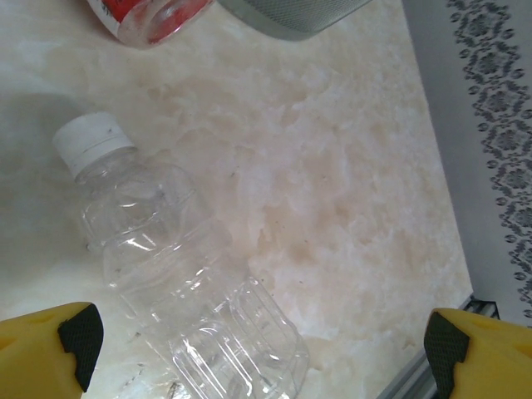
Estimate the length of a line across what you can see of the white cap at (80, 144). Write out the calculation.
True size ~ 2.9 cm
Edges: (60, 155), (118, 125)
Size in pixels = sqrt((118 - 60)**2 + (155 - 125)**2) = 65 px
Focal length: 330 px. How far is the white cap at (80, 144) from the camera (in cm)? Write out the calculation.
Depth = focal length * true size / size in pixels = 330 * 2.9 / 65 = 14.7 cm
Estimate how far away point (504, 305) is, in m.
0.520
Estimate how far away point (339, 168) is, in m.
0.319
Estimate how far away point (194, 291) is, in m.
0.203
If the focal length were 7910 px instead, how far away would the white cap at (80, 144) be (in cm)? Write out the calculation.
Depth = focal length * true size / size in pixels = 7910 * 2.9 / 65 = 352.9 cm
